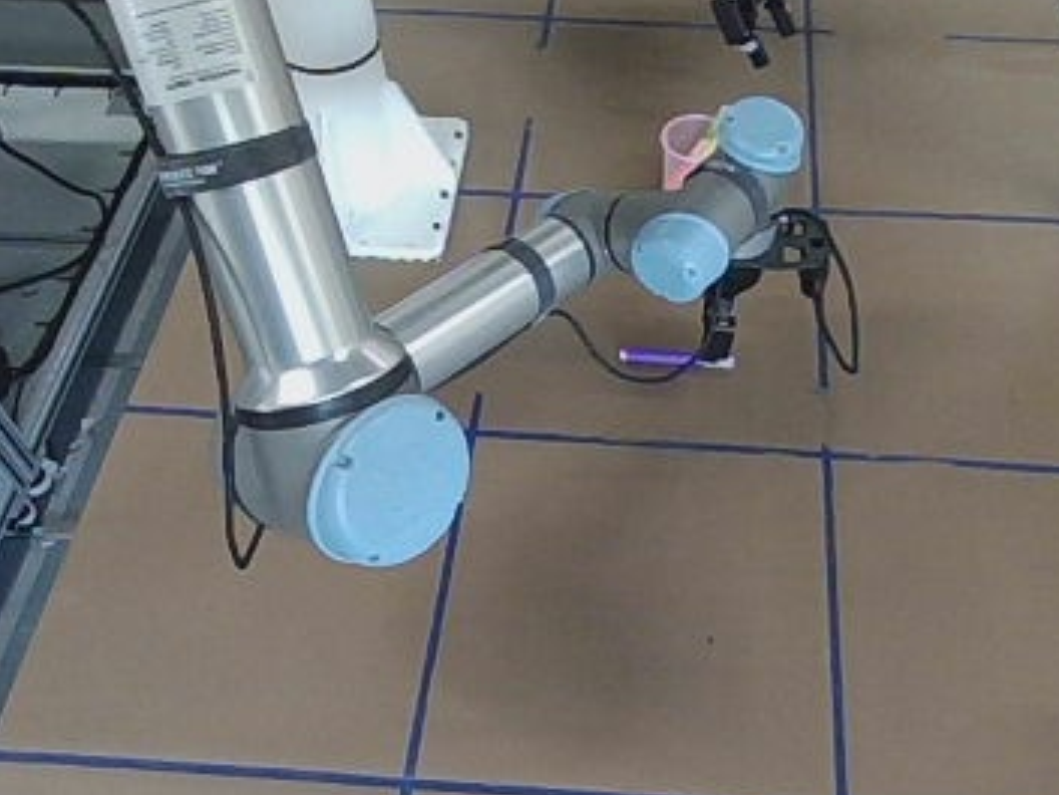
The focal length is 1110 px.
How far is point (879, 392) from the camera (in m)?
1.291
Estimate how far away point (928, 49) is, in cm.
168.2
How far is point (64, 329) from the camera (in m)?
2.303
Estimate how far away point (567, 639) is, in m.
1.108
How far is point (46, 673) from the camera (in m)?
1.084
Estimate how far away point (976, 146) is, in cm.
154.6
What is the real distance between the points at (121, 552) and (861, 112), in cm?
113.2
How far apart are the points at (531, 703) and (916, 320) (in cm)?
67.1
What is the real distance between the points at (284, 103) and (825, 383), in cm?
79.0
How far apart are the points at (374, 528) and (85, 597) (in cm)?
57.4
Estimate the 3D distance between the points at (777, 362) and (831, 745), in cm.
47.0
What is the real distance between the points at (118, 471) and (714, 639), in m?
0.677
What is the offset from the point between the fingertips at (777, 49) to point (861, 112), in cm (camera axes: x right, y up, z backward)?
14.1, -3.5, -14.4
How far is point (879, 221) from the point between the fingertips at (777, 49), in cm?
25.8
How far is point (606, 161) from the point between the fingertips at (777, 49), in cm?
26.7
